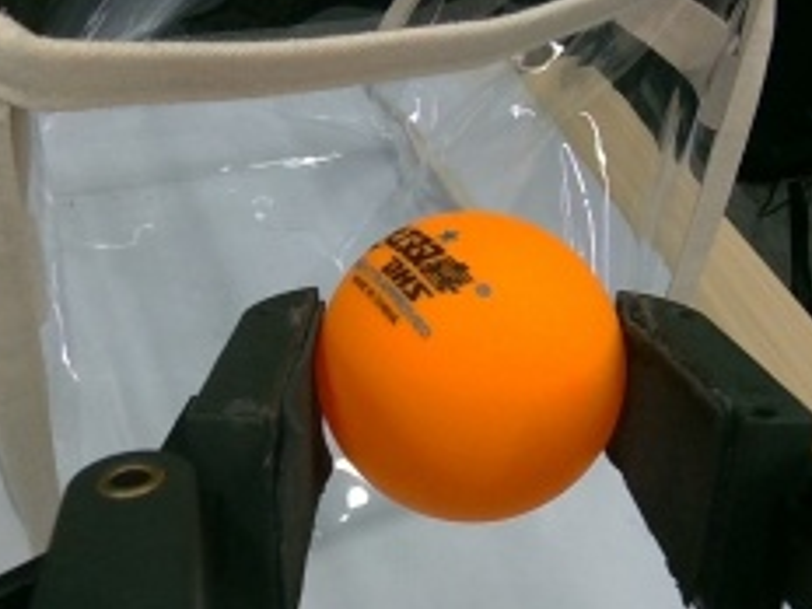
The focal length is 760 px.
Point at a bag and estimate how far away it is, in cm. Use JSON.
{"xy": [463, 96], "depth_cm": 46.8}
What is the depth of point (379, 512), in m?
0.306
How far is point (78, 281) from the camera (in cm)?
33.9
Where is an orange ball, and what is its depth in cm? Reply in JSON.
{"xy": [470, 365], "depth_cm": 6.9}
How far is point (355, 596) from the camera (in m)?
0.285
